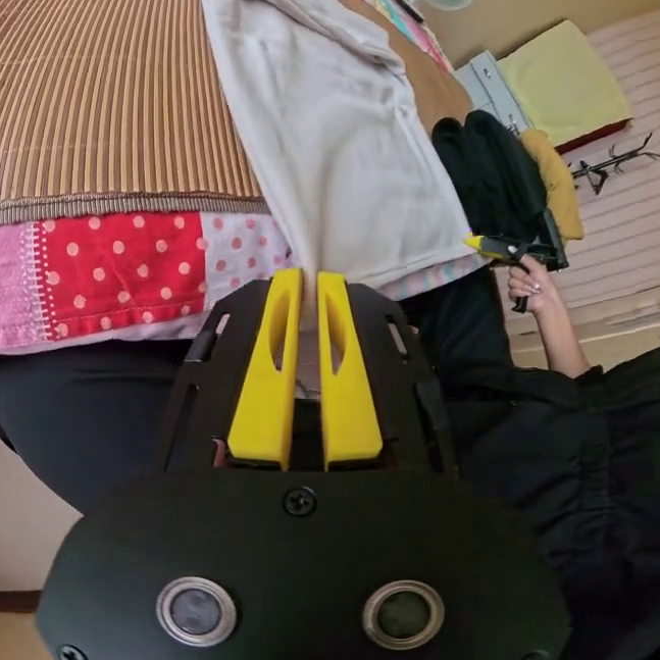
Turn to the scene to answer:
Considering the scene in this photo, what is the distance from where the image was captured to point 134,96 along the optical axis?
18.2 cm

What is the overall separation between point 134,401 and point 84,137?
0.241 m

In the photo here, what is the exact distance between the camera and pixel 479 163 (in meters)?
0.658

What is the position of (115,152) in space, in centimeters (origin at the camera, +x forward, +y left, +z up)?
(17.7, 19.2, 15.0)

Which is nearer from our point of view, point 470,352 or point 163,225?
point 163,225

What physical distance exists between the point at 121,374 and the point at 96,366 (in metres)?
0.024

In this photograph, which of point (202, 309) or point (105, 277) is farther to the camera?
point (202, 309)

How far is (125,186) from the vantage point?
0.187m

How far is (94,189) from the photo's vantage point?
168mm

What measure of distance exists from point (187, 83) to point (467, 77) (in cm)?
300.2

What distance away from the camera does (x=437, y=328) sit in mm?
811

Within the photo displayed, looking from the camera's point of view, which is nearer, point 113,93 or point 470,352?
point 113,93

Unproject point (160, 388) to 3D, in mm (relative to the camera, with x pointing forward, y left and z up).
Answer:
(234, 152, -58)

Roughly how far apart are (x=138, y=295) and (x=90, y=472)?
0.160m

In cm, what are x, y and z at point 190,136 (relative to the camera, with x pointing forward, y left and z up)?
(22.7, 14.4, 19.4)

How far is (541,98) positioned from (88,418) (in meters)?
3.321

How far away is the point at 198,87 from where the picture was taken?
232mm

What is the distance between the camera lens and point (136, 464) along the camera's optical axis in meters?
0.195

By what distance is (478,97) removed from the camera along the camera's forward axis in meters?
1.873

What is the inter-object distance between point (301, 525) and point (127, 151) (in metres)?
0.297

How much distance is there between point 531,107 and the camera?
5.620 feet
